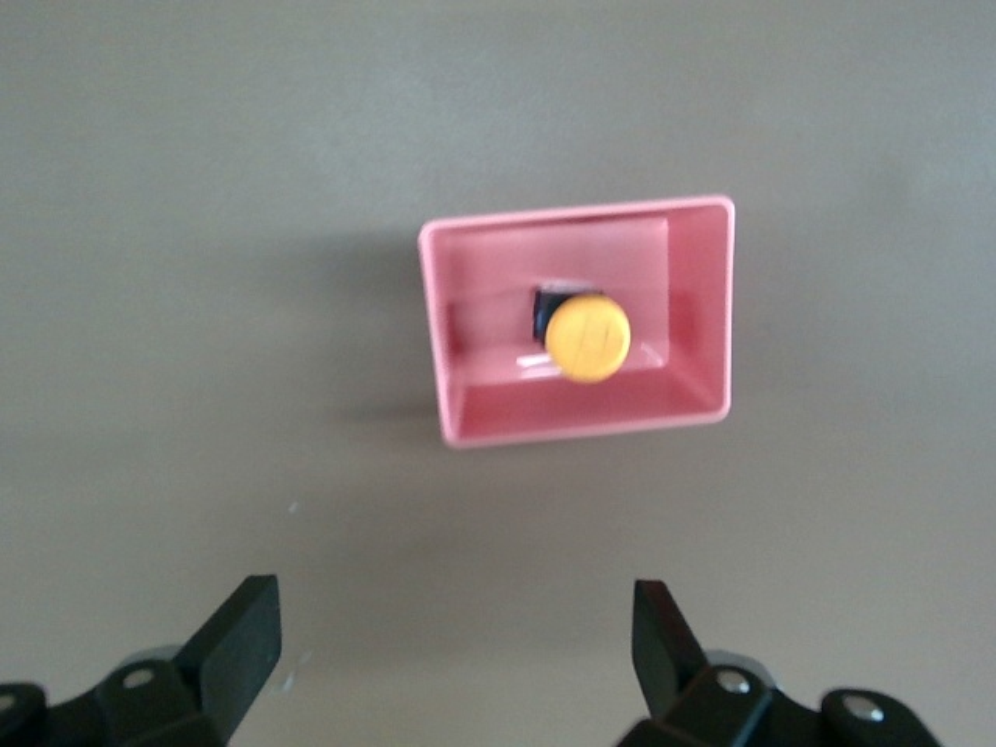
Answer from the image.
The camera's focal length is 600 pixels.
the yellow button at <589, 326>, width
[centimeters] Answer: About 3.9 centimeters across.
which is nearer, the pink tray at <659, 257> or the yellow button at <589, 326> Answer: The yellow button is closer to the camera.
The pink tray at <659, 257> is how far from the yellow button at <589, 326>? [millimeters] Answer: 101 millimeters or so.
